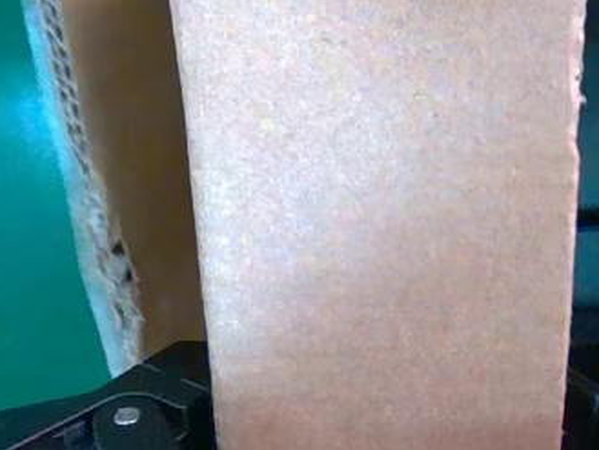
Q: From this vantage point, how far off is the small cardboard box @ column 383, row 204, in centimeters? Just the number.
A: 11
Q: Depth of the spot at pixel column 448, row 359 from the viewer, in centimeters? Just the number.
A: 12
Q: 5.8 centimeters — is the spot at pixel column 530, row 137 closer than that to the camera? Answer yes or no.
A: No
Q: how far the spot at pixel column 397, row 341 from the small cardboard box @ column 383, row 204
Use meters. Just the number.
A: 0.02
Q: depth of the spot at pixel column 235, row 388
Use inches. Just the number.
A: 5
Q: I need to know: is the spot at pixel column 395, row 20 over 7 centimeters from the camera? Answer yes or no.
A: Yes
